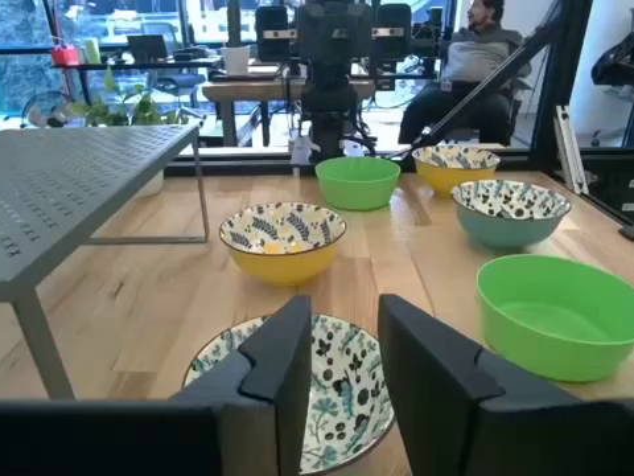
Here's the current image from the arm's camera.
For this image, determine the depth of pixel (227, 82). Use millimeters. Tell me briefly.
Measured from the camera, pixel (227, 82) is 2011 millimeters away.
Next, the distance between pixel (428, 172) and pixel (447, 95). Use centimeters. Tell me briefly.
In the real scene, pixel (428, 172) and pixel (447, 95) are separated by 208.2 centimeters, point to point.
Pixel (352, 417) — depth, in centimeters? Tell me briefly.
From the lens, pixel (352, 417) is about 25.2 centimeters away.
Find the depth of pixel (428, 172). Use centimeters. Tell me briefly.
Looking through the camera, pixel (428, 172) is about 60.9 centimeters away.
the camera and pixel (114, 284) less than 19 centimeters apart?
nope
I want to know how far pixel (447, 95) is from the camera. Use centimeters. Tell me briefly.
The estimated depth of pixel (447, 95) from the camera is 247.1 centimeters.
